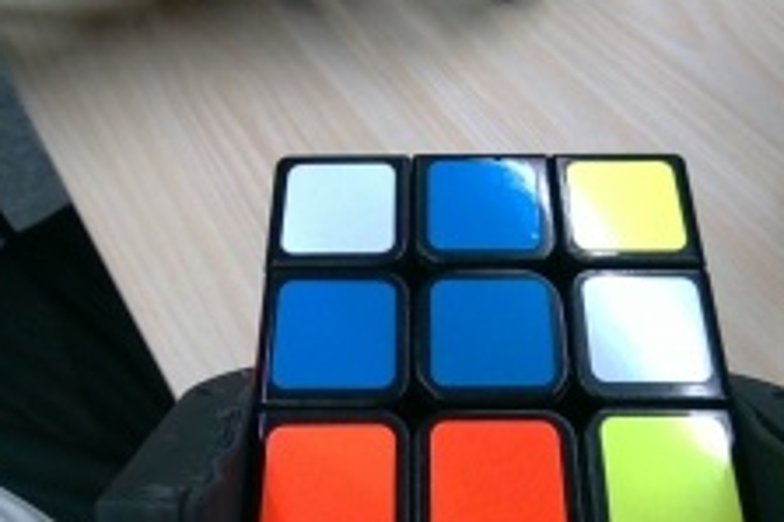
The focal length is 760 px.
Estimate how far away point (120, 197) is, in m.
0.277
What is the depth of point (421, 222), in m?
0.098
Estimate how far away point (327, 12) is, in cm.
31.8
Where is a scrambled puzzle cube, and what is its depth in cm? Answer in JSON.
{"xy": [498, 380], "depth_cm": 8.8}
